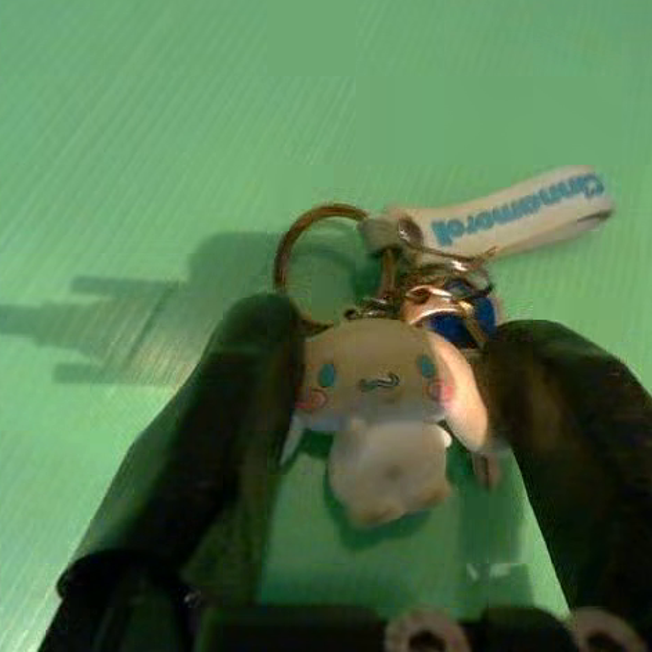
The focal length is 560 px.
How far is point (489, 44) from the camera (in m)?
0.159
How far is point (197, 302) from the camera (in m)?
0.114
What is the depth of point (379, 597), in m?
0.096
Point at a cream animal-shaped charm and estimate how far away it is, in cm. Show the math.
Pixel: (381, 378)
Opposite edges: (306, 349), (444, 470)
Size in pixels = √((444 − 306)² + (470 − 349)²) = 184 px
Actual size ≈ 3.3 cm
Depth = focal length × actual size ÷ size in pixels = 560 × 3.3 ÷ 184 = 10.0 cm
